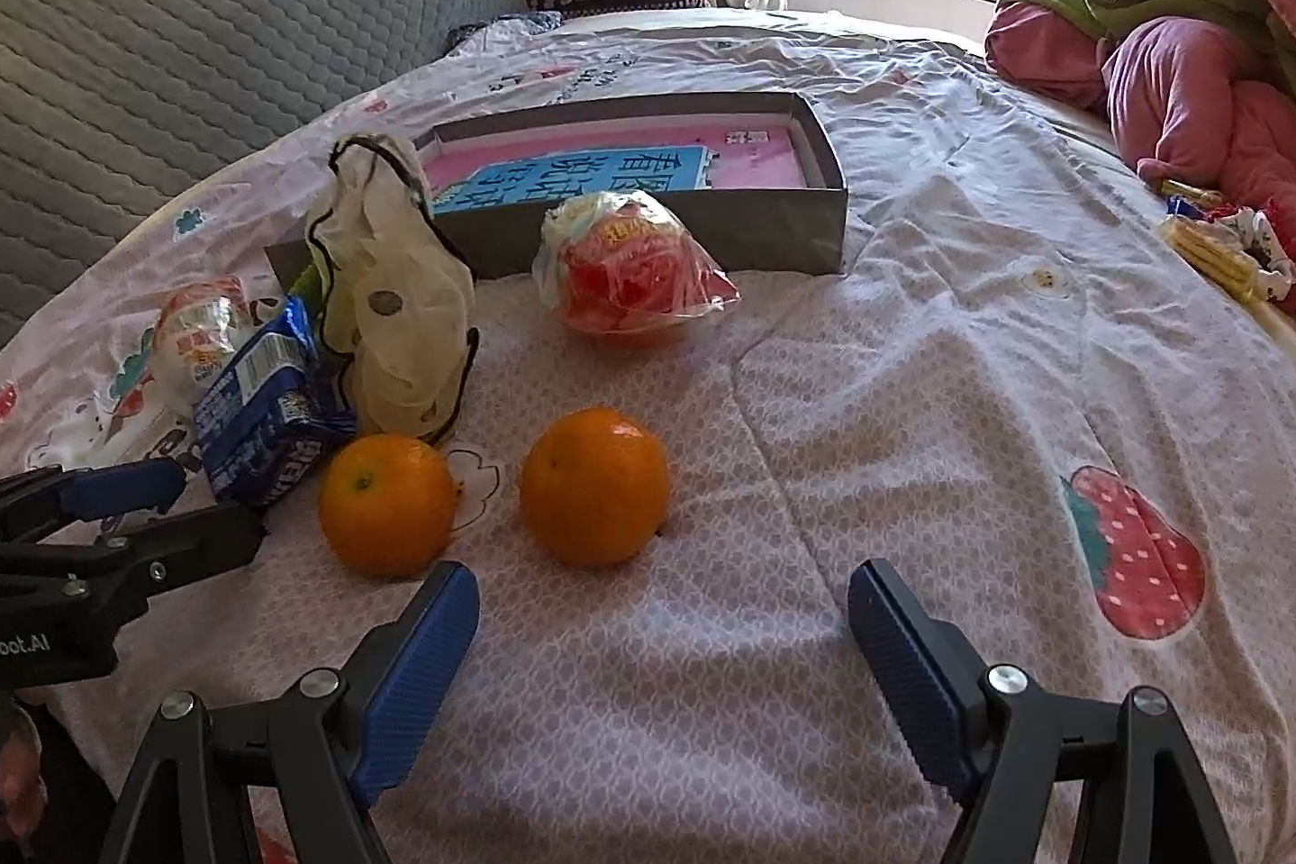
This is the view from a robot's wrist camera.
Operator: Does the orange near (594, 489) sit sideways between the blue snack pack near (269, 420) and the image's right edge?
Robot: Yes
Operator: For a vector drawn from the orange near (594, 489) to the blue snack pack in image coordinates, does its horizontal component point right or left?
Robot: Left
